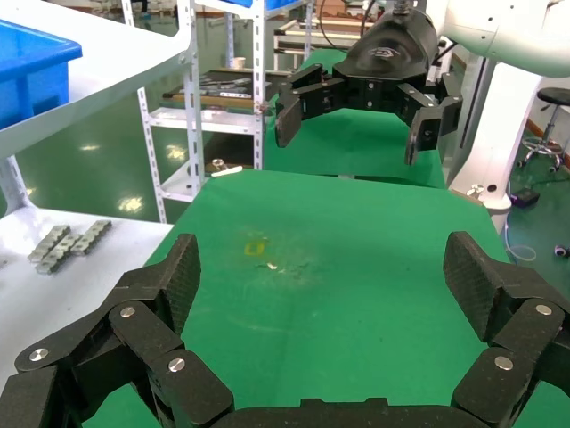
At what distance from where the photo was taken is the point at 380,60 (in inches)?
13.00

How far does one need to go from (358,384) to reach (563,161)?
3.205 meters

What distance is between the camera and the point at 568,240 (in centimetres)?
211.9

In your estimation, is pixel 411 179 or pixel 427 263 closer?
pixel 427 263

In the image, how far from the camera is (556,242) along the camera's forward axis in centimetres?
209.3

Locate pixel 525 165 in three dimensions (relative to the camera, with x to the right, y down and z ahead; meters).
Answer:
(1.833, -0.370, 2.886)

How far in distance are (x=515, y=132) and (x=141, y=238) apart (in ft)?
5.352

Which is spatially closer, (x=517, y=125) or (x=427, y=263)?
(x=427, y=263)

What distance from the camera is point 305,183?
84.5cm

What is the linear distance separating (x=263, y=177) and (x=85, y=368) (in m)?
0.767

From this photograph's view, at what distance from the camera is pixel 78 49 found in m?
0.394

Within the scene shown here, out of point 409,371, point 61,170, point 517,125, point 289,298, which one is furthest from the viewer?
point 61,170

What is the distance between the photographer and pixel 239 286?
568 mm

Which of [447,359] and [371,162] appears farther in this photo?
[371,162]

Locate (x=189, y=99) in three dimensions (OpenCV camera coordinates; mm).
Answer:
(-180, -216, 736)

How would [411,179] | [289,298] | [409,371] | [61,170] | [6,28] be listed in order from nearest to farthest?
[6,28] < [409,371] < [289,298] < [411,179] < [61,170]

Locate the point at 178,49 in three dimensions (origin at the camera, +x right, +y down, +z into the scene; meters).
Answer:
(-0.174, -0.269, 0.639)

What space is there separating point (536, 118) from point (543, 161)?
1.797 ft

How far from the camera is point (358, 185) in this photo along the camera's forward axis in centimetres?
84.5

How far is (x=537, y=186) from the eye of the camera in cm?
262.9

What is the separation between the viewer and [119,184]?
2.388 m

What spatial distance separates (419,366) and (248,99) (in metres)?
1.142

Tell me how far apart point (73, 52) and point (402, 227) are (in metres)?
0.568
